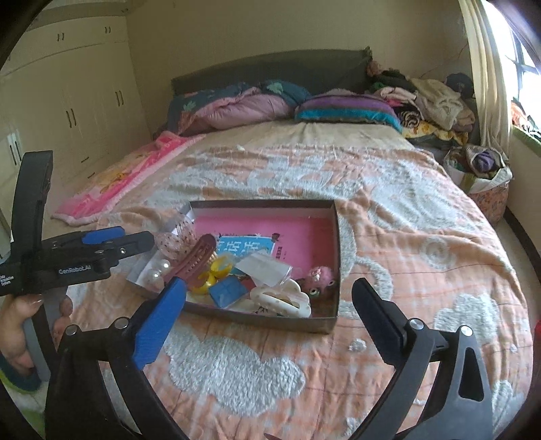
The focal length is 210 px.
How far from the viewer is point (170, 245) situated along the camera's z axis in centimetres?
31.0

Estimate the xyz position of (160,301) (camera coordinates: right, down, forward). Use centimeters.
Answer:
(-5.2, 3.8, 8.5)

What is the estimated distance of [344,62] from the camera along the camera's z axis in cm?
140.0

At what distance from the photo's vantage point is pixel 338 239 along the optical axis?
277mm

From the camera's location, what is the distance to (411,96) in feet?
3.48

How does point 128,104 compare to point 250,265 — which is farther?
point 128,104

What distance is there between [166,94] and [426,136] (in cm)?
281.6

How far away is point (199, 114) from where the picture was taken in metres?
1.16

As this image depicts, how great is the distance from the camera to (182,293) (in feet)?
0.35

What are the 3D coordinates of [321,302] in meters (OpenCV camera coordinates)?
(0.064, 0.097, 0.231)

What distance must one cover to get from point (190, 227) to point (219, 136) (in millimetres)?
959

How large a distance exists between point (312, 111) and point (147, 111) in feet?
8.01

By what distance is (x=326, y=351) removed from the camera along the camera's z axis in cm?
19.1

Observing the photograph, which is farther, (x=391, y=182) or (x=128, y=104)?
(x=128, y=104)

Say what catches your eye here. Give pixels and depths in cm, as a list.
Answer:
- pink fuzzy ornament [320,276]: 23.2 cm
- white cloud-shaped clip [282,300]: 22.2 cm
- striped pillow [348,110]: 96.7 cm

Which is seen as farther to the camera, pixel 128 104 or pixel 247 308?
pixel 128 104

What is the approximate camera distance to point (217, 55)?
1695 millimetres

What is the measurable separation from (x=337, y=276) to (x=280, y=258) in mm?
98
